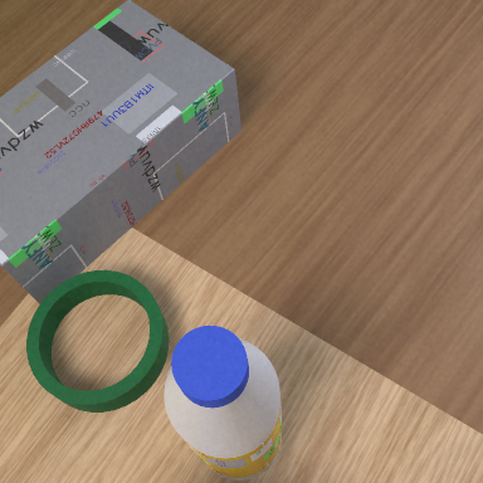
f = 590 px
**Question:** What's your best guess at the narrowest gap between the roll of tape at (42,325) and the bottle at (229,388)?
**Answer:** 1.5 inches

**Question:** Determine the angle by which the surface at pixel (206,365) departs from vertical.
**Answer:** 90°

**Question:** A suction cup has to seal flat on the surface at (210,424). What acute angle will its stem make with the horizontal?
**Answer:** 23°

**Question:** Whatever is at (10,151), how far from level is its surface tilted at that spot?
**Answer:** 0°

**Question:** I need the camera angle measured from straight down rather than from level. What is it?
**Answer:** 28°

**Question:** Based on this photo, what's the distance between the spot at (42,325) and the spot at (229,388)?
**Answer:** 8.3 inches

